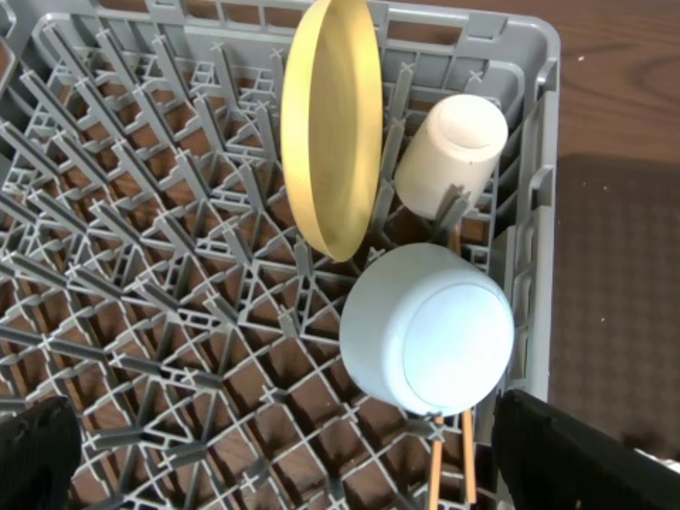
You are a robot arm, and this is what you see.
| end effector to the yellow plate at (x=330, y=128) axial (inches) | 11.6 |
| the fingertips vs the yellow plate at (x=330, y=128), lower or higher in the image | lower |
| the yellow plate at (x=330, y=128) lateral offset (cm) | 3.9 to the right |
